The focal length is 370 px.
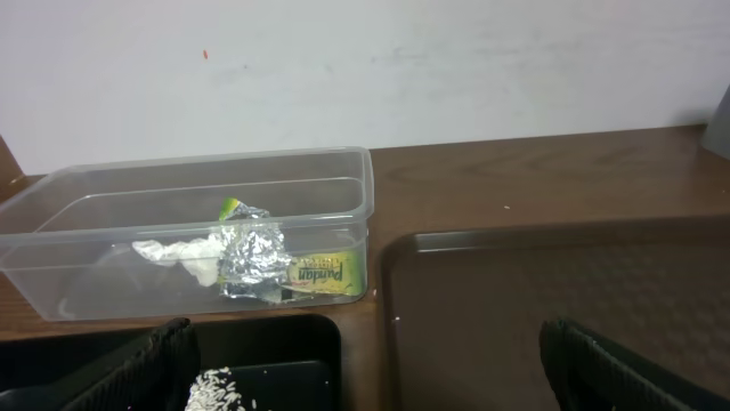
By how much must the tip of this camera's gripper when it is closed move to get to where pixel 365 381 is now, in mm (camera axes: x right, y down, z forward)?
(-1, 91, 168)

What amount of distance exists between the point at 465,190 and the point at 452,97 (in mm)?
185

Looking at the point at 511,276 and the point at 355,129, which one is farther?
the point at 355,129

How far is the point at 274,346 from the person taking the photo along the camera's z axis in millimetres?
275

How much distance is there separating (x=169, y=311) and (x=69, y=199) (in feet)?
0.56

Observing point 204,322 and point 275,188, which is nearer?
point 204,322

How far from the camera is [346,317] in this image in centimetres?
31.5

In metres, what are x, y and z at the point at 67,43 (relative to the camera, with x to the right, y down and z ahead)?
(-0.435, -0.235, 0.530)

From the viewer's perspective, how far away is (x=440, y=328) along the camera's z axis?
0.972 feet

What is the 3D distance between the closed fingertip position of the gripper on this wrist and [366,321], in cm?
22.5

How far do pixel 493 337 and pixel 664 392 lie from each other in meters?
0.24

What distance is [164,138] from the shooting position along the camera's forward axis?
60.5cm

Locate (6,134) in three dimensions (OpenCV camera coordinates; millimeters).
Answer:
(-581, -116, 589)

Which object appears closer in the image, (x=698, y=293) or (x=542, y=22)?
(x=698, y=293)

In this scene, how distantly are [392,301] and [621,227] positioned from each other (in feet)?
0.85

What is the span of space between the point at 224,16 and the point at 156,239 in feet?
1.26

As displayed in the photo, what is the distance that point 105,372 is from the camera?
6.9 cm

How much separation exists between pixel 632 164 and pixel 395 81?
36.3cm

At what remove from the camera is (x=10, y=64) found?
1.771 feet

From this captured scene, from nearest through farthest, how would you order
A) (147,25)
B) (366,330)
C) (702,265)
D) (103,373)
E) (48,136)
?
(103,373), (366,330), (702,265), (147,25), (48,136)

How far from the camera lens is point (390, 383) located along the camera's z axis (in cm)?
25.8

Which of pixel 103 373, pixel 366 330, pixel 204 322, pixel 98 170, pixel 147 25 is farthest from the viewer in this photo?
pixel 147 25

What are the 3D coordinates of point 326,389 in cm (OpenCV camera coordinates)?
(-2.9, 12.8, 25.7)

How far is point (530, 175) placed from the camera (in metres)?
0.51

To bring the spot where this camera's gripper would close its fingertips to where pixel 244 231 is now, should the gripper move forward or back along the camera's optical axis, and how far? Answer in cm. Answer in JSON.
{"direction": "forward", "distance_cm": 18.7}

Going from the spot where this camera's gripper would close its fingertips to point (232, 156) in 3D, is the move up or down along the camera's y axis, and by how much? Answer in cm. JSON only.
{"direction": "up", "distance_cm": 8.6}

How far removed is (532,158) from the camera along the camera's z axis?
558mm
